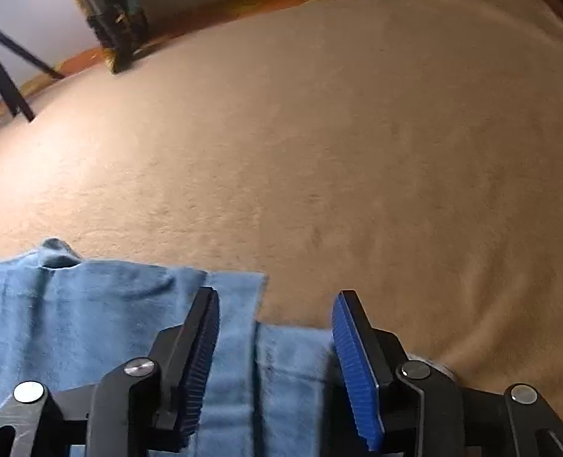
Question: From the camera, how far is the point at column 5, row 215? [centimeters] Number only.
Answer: 32.7

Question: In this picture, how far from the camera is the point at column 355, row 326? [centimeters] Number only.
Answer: 9.6

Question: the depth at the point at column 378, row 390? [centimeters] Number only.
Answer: 7.3

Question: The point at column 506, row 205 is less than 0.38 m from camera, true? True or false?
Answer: true

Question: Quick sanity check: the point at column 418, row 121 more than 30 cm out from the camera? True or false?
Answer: false

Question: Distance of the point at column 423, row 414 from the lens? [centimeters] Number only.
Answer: 6.4

